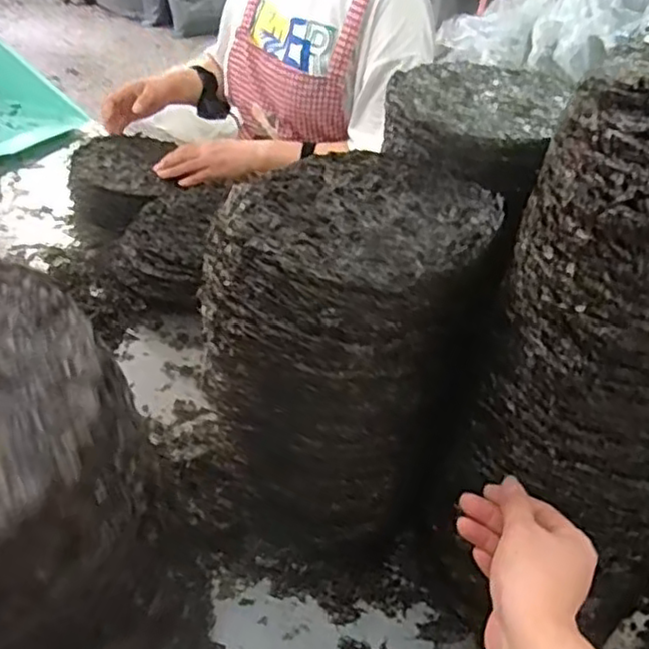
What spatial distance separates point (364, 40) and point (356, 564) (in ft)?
2.375

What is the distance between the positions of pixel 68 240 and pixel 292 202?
23.99 inches

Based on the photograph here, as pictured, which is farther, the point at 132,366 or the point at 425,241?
the point at 132,366

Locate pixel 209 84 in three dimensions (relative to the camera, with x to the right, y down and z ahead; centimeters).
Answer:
(-21.3, -44.6, 125.1)

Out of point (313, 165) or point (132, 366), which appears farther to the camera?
point (132, 366)

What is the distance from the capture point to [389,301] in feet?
1.424

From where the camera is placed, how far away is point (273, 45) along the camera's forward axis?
1057 millimetres

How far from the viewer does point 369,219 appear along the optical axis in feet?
1.623

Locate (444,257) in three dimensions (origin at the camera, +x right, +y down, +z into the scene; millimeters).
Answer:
(79, -44, 447)

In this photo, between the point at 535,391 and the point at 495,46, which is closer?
the point at 535,391

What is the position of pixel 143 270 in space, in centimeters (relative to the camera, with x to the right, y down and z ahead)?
(-23.2, -6.9, 86.3)

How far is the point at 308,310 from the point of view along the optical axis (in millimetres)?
446

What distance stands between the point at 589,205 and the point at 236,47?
0.918 m

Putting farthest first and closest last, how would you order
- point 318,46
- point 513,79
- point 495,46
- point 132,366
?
point 495,46 → point 318,46 → point 132,366 → point 513,79

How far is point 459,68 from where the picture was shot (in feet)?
2.181

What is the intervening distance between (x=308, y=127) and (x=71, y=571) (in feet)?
2.795

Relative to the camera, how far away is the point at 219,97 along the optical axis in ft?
4.138

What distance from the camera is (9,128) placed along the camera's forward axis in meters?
1.242

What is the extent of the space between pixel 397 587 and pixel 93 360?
389 mm

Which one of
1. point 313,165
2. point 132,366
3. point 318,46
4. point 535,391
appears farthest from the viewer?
point 318,46

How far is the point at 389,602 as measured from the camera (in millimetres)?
591

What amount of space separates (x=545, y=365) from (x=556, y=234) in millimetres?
81

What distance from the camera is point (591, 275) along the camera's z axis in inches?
14.96
